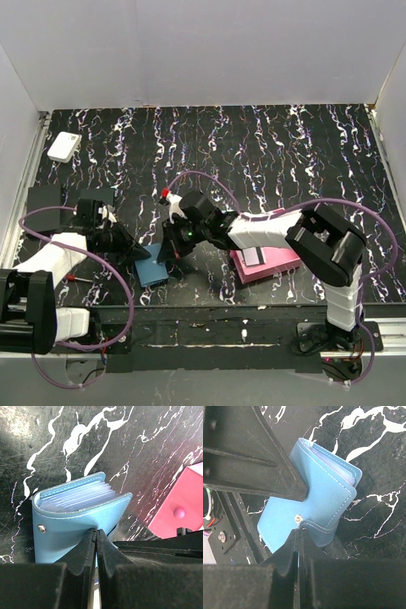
In the real scene, the spot at pixel (348,487) and the spot at pixel (247,441) are separated by three inches, point to point.
The camera is separated from the snap button located at (297,518) by six inches.
Seen from the camera, the spot at pixel (229,449) lies at a depth of five inches.
